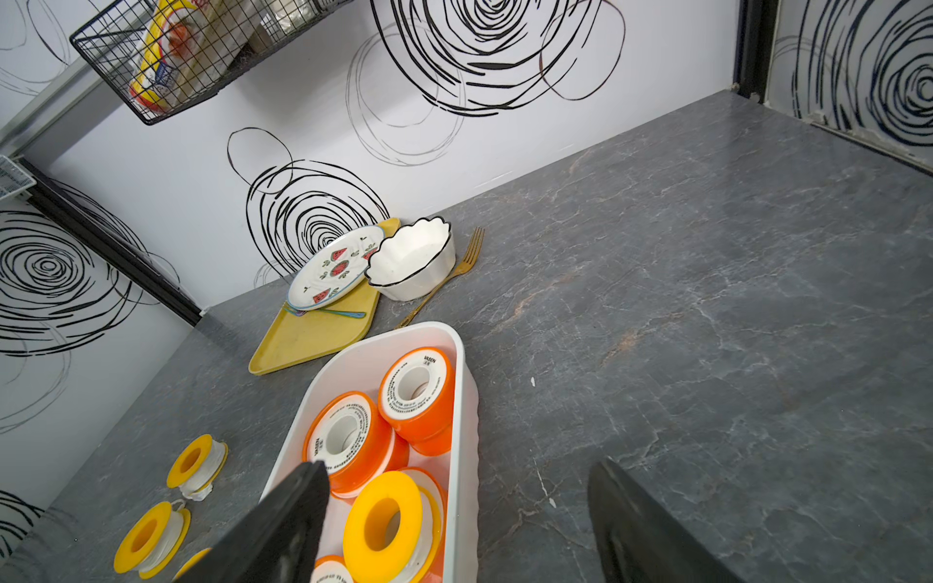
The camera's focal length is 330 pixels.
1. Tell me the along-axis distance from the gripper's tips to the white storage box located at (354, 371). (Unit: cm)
20.0
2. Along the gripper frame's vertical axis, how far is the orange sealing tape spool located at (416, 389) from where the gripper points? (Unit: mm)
down: 112
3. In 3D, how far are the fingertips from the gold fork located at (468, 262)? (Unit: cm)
36.9
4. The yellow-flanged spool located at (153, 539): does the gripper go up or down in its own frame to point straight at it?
down
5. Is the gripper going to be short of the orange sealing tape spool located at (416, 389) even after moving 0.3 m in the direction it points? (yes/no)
No.
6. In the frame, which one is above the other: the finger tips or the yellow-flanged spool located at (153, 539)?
The finger tips.
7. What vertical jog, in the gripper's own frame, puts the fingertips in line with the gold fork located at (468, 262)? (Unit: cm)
down: 8.1
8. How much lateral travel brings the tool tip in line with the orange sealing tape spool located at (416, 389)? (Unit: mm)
left: 38
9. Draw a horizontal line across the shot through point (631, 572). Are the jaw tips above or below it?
Above.
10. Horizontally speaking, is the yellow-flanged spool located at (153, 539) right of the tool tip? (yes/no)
No.
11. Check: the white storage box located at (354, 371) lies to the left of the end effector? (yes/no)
Yes.
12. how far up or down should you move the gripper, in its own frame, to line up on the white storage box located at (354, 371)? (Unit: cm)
down: 12.9
